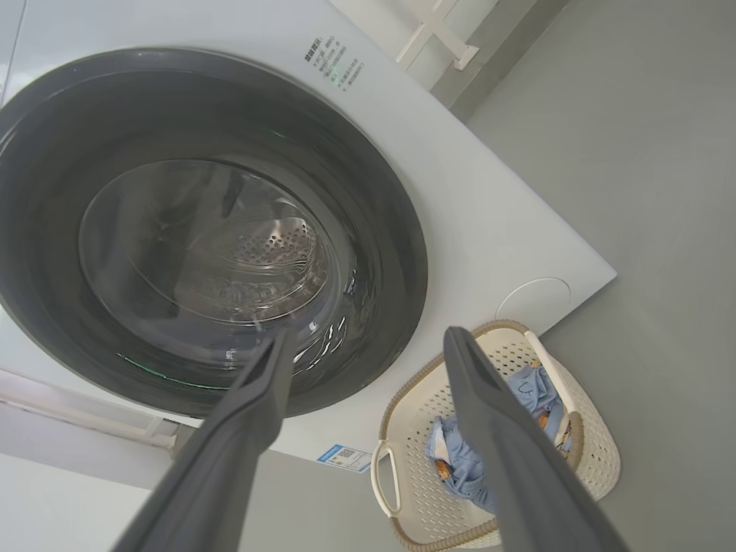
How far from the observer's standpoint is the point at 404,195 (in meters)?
0.365

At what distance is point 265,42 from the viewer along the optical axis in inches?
12.92

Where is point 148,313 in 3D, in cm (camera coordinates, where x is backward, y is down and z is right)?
(-48.5, 5.0, -29.1)

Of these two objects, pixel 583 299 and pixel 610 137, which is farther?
pixel 610 137

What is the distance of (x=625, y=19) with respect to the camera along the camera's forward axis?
2.626 feet

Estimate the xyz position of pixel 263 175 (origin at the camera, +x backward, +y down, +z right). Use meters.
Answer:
(-0.376, -0.099, -0.104)

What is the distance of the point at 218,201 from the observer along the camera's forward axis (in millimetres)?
427

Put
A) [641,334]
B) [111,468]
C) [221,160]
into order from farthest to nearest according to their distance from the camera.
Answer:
[111,468] > [641,334] > [221,160]

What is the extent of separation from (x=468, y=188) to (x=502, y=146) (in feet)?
2.005

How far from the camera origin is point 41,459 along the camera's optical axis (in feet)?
4.705

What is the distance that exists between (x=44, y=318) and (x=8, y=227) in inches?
4.61

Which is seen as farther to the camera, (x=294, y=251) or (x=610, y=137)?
(x=610, y=137)

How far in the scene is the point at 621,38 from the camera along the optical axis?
0.782 metres

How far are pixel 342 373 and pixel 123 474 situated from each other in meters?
1.736

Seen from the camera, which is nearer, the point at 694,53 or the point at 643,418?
the point at 643,418

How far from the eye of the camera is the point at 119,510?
1.491 m

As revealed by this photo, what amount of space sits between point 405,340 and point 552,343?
25.4cm

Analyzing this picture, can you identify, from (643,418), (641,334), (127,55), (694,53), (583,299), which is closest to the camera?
(127,55)

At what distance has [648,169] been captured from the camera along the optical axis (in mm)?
594

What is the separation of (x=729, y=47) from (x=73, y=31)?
0.847m

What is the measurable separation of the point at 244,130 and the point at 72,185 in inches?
6.98

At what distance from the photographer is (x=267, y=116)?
12.54 inches

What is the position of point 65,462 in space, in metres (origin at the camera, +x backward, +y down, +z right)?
(-1.490, 0.801, -1.304)
